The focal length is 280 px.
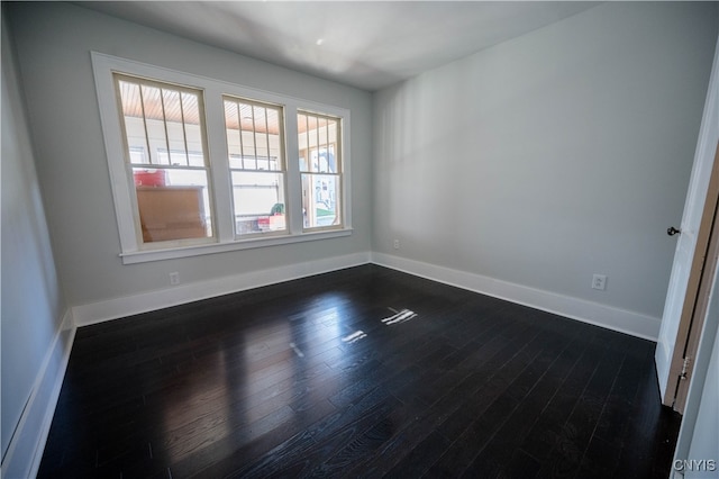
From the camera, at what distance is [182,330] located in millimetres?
2518

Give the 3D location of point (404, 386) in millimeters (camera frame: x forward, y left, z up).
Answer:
(1796, -291, -936)

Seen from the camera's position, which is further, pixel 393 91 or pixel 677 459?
pixel 393 91

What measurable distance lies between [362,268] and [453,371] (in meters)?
2.69

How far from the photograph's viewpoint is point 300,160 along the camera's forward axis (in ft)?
12.7

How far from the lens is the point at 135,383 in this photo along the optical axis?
182 centimetres

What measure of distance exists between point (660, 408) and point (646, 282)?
3.78 feet

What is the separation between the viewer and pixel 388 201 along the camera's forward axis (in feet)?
14.6

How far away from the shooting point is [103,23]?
245 centimetres

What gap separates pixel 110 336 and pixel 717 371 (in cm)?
362

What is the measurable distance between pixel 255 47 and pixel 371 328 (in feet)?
10.3

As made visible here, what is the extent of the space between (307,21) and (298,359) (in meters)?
2.87

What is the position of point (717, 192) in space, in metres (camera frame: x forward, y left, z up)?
(1.45, -1.85, 0.24)

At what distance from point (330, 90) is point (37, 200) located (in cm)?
328

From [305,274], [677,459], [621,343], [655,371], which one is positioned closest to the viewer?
[677,459]

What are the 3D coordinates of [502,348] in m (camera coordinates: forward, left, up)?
(2.22, -1.13, -0.86)

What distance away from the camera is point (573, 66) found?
251cm

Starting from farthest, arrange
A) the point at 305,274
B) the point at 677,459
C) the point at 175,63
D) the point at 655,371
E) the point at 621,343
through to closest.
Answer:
the point at 305,274
the point at 175,63
the point at 621,343
the point at 655,371
the point at 677,459

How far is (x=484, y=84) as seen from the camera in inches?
122

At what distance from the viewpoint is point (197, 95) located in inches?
119

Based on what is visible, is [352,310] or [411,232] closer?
[352,310]

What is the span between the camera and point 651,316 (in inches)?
91.4
